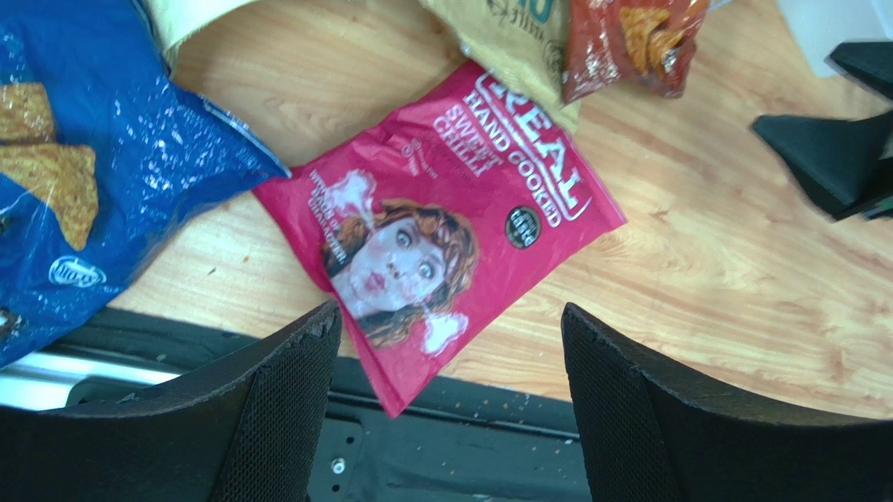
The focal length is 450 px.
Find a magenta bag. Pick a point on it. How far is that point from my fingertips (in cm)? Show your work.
Where the fingertips would meet: at (450, 313), depth ≈ 14.9 cm
Magenta bag: at (432, 217), depth ≈ 32.6 cm
Forward = object depth − fingertip depth = 32.6 − 14.9 = 17.7 cm
Right of the fingertips ≈ -1.4 cm
Down from the fingertips ≈ -4.7 cm
Straight-line distance = √(forward² + right² + down²) = √(17.7² + (-1.4)² + (-4.7)²) = 18.4 cm
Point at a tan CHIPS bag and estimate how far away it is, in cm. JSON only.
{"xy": [510, 30], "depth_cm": 34.2}
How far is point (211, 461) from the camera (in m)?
0.070
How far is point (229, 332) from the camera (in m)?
0.334
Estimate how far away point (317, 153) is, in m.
0.342
